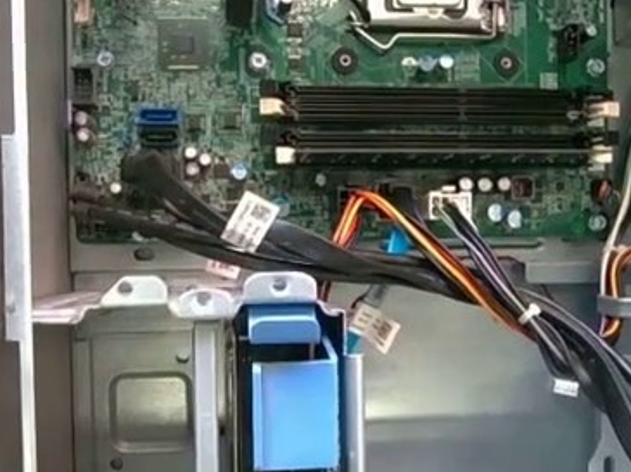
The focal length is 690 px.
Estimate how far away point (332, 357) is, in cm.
16.9
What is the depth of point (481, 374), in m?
0.34
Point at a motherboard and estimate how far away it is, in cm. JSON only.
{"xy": [313, 26], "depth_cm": 30.5}
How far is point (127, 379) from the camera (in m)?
0.31
